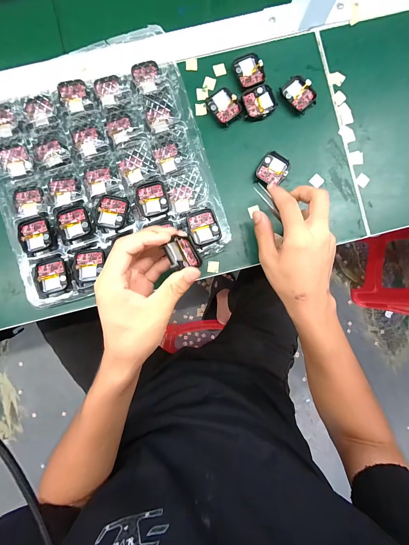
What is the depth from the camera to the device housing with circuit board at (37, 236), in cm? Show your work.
Opposite edges: (31, 218), (42, 252)
Real span parallel to the image plane ≈ 4.5 cm
Apparent span = sqrt((42 - 31)^2 + (252 - 218)^2) = 36 px
Focal length ≈ 240 px
Distance from the camera = focal length * real span / apparent span = 240 * 4.5 / 36 = 30.0 cm
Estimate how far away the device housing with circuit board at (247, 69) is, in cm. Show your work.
Opposite edges: (244, 55), (255, 85)
Real span parallel to the image plane ≈ 4.4 cm
Apparent span = sqrt((255 - 244)^2 + (85 - 55)^2) = 32 px
Distance from the camera = focal length * real span / apparent span = 240 * 4.4 / 32 = 33.0 cm
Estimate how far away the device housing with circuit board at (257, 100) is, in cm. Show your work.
Opposite edges: (244, 108), (274, 97)
Real span parallel to the image plane ≈ 4.4 cm
Apparent span = sqrt((274 - 244)^2 + (108 - 97)^2) = 32 px
Distance from the camera = focal length * real span / apparent span = 240 * 4.4 / 32 = 33.0 cm
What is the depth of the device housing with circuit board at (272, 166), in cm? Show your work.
Opposite edges: (282, 156), (263, 186)
Real span parallel to the image plane ≈ 4.8 cm
Apparent span = sqrt((282 - 263)^2 + (186 - 156)^2) = 36 px
Distance from the camera = focal length * real span / apparent span = 240 * 4.8 / 36 = 32.0 cm
